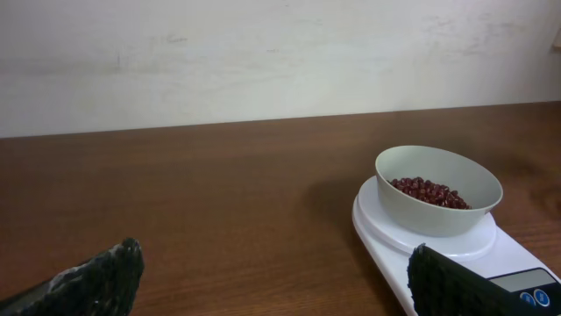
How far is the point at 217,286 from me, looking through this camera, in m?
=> The point at 217,286 is at a depth of 0.272m.
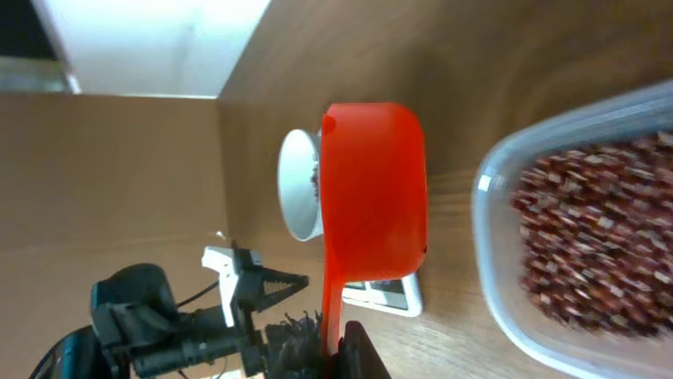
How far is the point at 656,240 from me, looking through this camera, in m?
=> The point at 656,240 is at a depth of 0.167m.
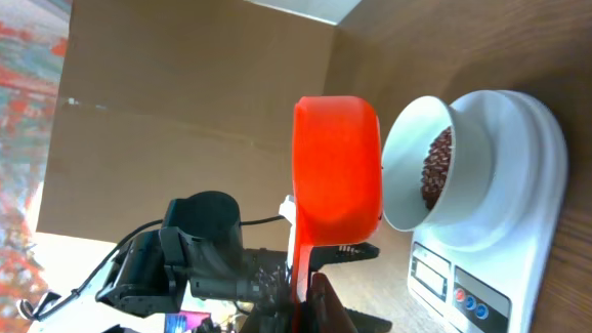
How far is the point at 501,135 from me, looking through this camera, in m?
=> The point at 501,135 is at a depth of 0.252m.
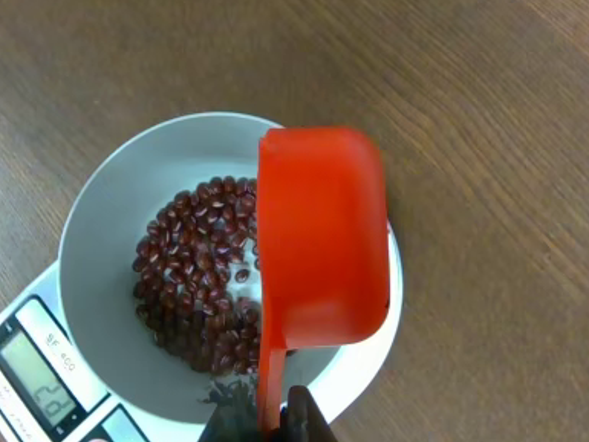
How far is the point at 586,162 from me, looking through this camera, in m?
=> The point at 586,162 is at a depth of 0.273m.
